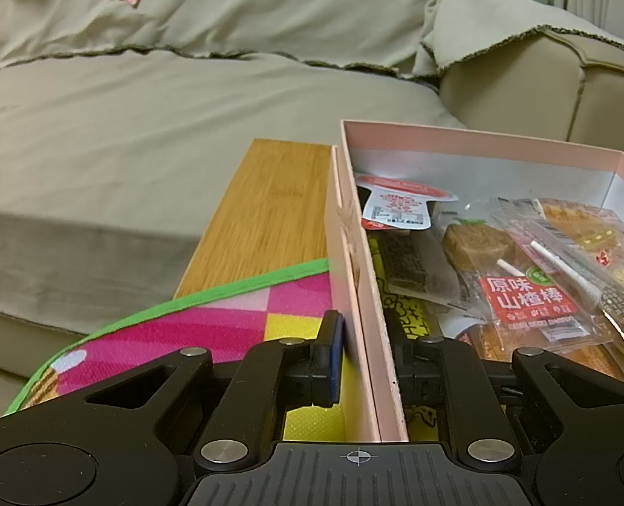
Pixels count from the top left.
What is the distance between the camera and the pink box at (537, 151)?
Approximately 24.2 centimetres
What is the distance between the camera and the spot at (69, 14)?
Approximately 84.5 centimetres
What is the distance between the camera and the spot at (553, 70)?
Approximately 39.0 centimetres
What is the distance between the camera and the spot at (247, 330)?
Approximately 20.3 centimetres
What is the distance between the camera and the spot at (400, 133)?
Approximately 23.8 centimetres
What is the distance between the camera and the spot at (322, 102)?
Approximately 66.8 centimetres
